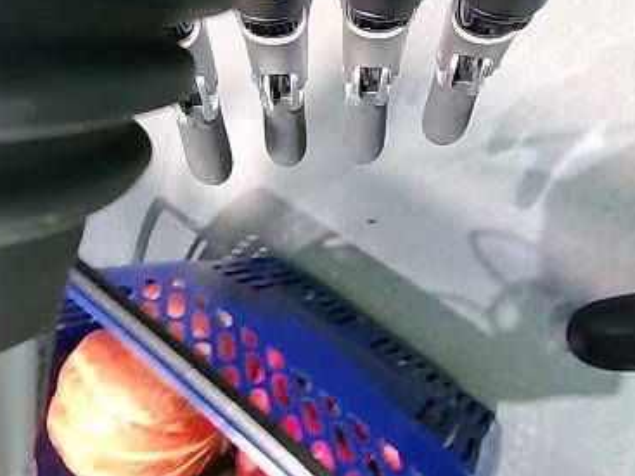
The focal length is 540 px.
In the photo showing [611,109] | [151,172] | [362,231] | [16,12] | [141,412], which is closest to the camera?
[16,12]

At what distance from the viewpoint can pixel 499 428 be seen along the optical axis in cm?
63.0

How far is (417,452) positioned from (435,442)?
0.037m

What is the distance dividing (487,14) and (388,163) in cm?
51.9

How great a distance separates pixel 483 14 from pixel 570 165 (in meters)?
0.483

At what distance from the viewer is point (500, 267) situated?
0.610 meters

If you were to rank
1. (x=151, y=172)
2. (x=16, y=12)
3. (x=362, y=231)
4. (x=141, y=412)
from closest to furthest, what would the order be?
(x=16, y=12) < (x=141, y=412) < (x=362, y=231) < (x=151, y=172)

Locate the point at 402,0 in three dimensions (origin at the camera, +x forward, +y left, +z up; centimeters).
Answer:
(13.3, -2.0, 5.5)

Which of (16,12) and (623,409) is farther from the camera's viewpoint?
(623,409)

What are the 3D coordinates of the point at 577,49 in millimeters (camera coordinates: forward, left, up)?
(561, -255, 184)

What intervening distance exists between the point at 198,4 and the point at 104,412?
448mm

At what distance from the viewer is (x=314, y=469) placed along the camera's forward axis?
292mm

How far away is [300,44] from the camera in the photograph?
0.150 m

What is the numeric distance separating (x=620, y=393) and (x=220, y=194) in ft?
1.795

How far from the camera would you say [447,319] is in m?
0.642

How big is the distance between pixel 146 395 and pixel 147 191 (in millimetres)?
450

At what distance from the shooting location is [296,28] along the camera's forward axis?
143 mm

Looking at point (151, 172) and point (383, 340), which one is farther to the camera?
point (151, 172)

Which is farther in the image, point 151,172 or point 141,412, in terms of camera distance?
point 151,172

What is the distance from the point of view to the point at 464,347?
0.637 metres

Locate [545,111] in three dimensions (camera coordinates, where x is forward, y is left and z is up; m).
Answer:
(0.577, -0.234, 0.128)

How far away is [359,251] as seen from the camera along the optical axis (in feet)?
2.250

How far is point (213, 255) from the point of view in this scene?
0.794 meters
